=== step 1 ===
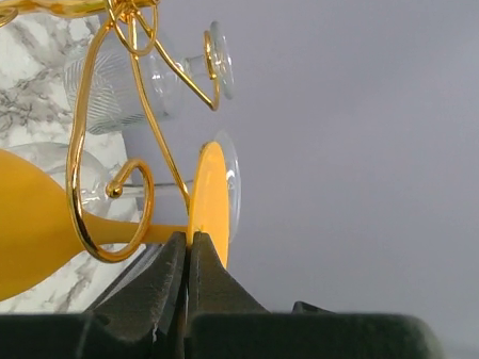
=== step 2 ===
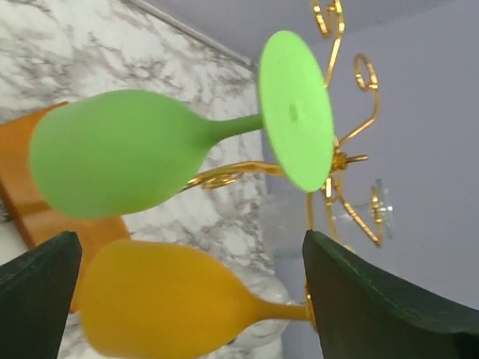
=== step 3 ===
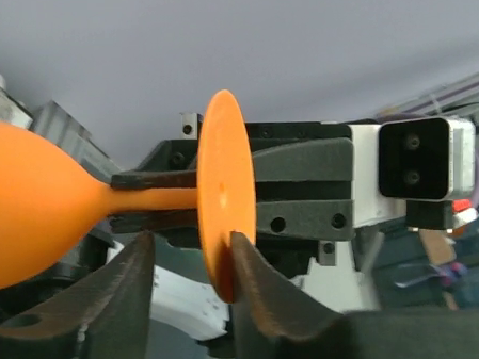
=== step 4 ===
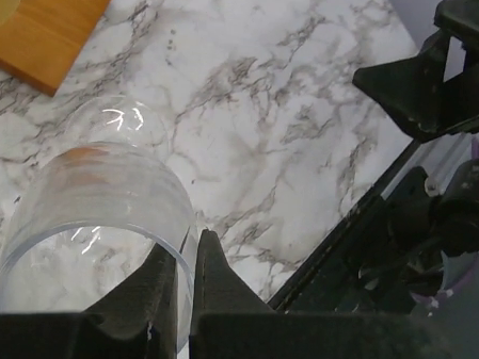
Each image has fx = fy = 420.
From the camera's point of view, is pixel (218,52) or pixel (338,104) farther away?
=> Pixel (338,104)
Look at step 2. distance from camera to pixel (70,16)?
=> 20.8 inches
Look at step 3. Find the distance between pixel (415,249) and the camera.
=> 88.2 inches
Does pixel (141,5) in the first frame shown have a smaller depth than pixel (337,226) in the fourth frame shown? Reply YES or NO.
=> YES
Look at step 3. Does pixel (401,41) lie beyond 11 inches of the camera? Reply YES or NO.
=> YES
